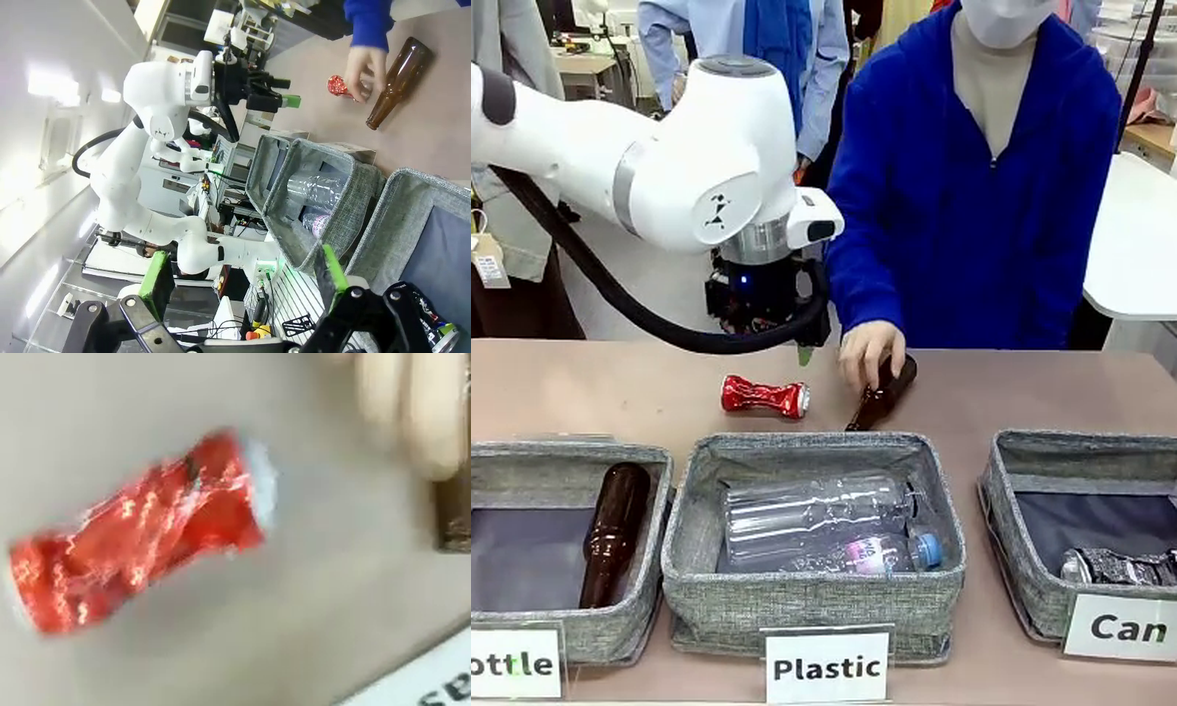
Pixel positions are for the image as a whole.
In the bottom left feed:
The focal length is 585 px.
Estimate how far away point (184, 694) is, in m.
0.31
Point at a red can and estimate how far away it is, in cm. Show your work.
Pixel: (140, 535)
Edge pixels: (14, 596), (273, 470)
Size in pixels = √((273 - 14)² + (596 - 470)²) = 288 px
True size ≈ 13.0 cm
Depth = focal length · true size / size in pixels = 585 · 13.0 / 288 = 26.4 cm
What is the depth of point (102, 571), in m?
0.26
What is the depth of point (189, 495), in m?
0.25
